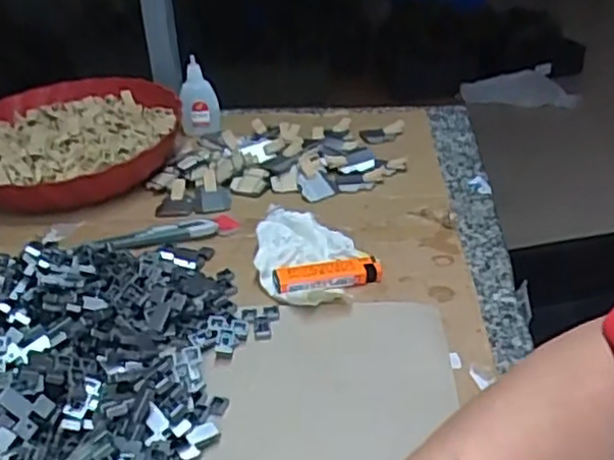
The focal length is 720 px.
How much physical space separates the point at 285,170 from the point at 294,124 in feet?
0.341

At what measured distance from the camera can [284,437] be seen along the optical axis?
0.428 metres

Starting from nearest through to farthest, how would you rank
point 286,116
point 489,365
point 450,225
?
1. point 489,365
2. point 450,225
3. point 286,116

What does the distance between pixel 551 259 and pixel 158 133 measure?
19.65 inches

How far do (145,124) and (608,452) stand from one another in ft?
1.860

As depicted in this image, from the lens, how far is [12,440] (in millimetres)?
407

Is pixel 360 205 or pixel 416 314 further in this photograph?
pixel 360 205

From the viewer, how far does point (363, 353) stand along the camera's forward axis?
1.565 ft

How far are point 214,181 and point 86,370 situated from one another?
284 mm

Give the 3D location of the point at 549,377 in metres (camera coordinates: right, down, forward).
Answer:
(0.119, 0.072, 0.354)

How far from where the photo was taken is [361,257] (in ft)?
1.848

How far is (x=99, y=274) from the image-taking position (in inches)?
20.71

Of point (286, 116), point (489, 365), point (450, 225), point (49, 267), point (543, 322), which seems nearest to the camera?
point (489, 365)

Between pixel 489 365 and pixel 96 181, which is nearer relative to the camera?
pixel 489 365

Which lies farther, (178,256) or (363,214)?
(363,214)

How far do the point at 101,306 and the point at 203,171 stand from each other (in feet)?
0.763

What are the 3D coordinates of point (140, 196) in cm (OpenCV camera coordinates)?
(-16.4, -3.2, 70.5)

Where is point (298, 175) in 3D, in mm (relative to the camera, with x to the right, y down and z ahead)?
(-8, -53, 696)

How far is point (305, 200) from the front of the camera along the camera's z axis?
0.687 meters

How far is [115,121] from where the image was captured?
2.576ft

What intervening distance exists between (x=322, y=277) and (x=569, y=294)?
0.503 m

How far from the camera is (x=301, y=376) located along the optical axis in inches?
18.30

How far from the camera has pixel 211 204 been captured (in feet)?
2.208
